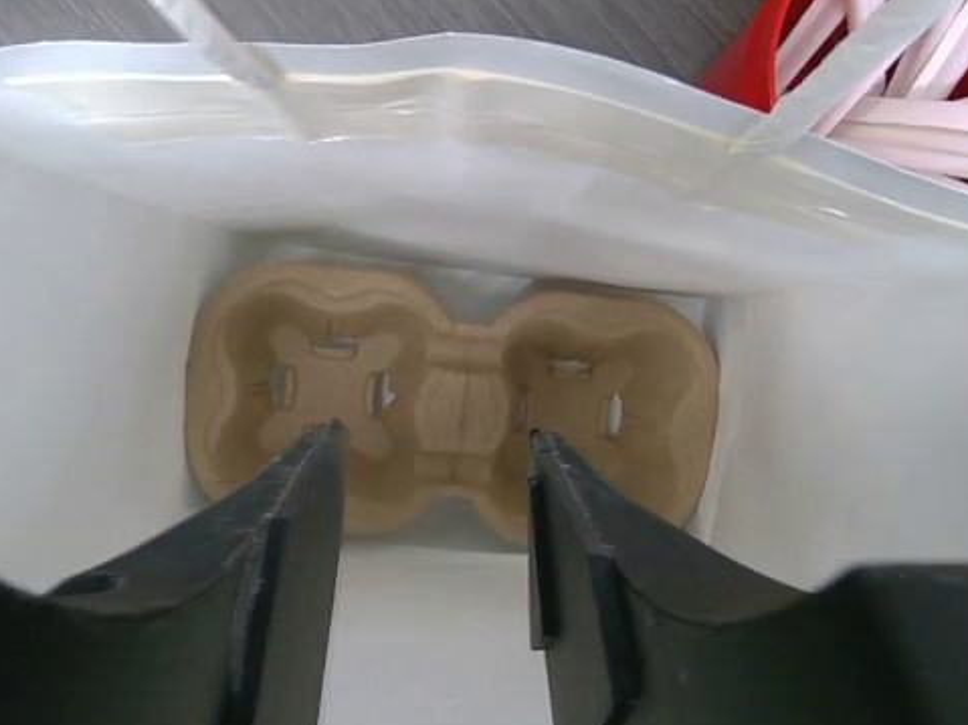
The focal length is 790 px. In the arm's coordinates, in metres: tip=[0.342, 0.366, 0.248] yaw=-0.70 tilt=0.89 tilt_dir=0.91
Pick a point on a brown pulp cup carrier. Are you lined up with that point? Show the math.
Brown pulp cup carrier: at (300, 346)
Where the gripper would land if lowered straight down: (463, 401)
Gap right in the image ~ -0.073 m
Gap up in the image ~ 0.023 m
Image right, in the arm's axes = (cos(yaw), sin(yaw)) = (cos(-0.70), sin(-0.70)) = (0.765, -0.644)
Image up, in the arm's axes = (-sin(yaw), cos(yaw)) = (0.644, 0.765)
Move = gap right * image right + gap up * image up = -0.073 * (0.765, -0.644) + 0.023 * (0.644, 0.765) = (-0.041, 0.065) m
New position = tip + move = (0.342, 0.366) + (-0.041, 0.065) = (0.301, 0.431) m
Distance to move = sqrt((-0.041)**2 + 0.065**2) = 0.077 m
Lined up (within 0.02 m)? 0.077 >= 0.02, so no
